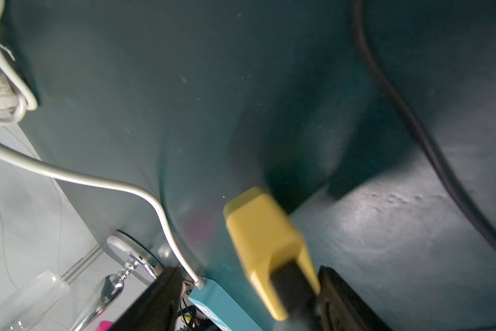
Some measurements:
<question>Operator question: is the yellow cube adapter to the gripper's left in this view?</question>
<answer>No.</answer>
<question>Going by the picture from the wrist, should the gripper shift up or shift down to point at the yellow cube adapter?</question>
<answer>Up.</answer>
